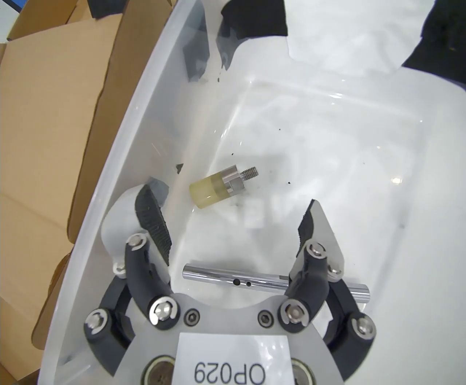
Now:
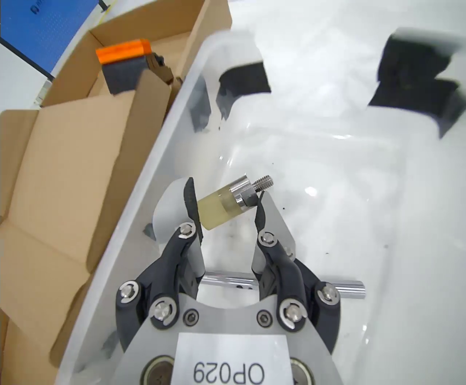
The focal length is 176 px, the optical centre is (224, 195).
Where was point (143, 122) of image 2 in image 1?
[136, 47]
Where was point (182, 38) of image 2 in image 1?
out of view
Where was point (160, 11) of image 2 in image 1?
out of view
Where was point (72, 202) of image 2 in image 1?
[47, 155]
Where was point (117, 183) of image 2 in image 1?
[101, 129]
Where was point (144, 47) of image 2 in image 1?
out of view
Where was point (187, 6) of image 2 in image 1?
out of view
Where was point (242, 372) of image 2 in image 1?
on the gripper
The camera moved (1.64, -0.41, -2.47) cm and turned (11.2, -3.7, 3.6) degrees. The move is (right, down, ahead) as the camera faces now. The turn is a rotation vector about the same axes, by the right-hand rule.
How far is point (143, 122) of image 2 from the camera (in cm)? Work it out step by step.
Match in image 1: (136, 47)
Lens distortion: too large to triangulate
Estimated depth ~ 14.2 cm
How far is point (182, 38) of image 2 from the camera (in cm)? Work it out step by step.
Match in image 1: out of view, so can't triangulate
Estimated depth ~ 31.6 cm
